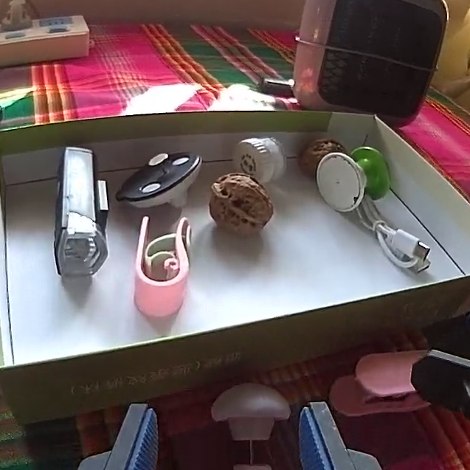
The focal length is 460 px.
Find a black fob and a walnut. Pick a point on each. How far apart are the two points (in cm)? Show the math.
Black fob: at (158, 177), depth ≈ 21.6 cm
Walnut: at (240, 201), depth ≈ 21.0 cm
Gap in the image plane ≈ 4.2 cm
Depth gap = 21.6 − 21.0 = 0.6 cm
Straight-line distance = √(gap in the image plane² + depth gap²) = √(4.2² + 0.6²) = 4.2 cm
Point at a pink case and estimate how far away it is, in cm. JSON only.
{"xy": [374, 386], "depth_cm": 15.3}
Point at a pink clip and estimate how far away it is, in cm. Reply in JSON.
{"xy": [160, 271], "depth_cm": 18.8}
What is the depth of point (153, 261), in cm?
18.8
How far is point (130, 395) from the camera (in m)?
0.150
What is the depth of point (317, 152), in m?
0.258
